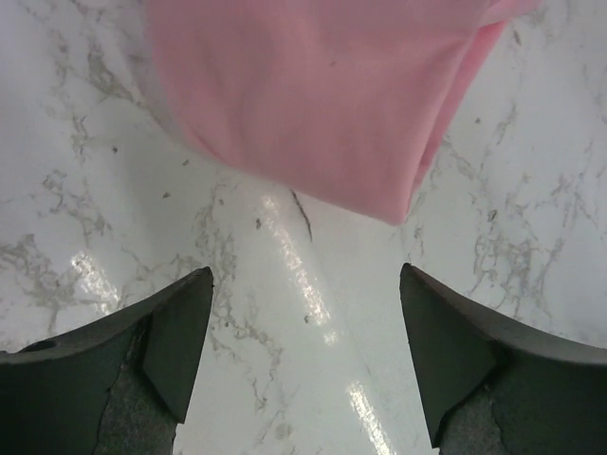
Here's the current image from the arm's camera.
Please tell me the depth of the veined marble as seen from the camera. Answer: 21.3 cm
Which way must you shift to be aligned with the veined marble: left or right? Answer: left
